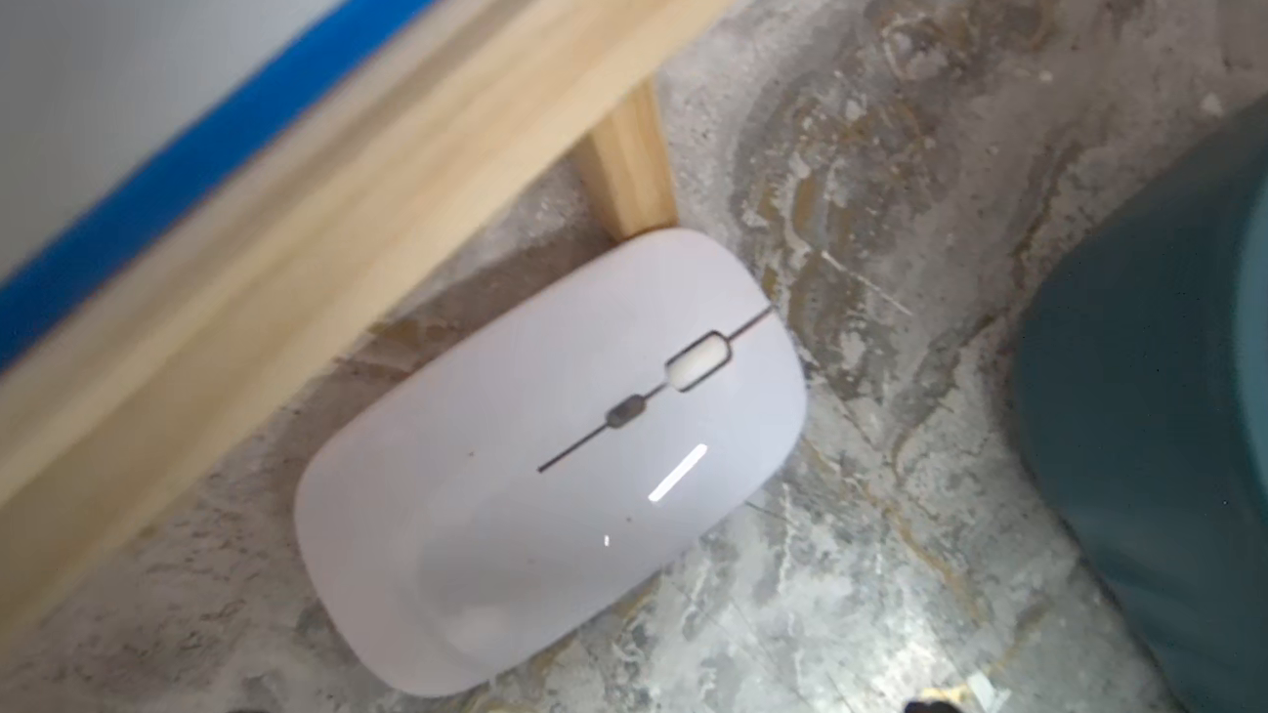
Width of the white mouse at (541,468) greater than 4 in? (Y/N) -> N
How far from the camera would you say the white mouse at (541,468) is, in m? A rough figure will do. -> approx. 0.12 m
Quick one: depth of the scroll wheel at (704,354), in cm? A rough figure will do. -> approx. 13 cm
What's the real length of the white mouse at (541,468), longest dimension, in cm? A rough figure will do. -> approx. 10 cm
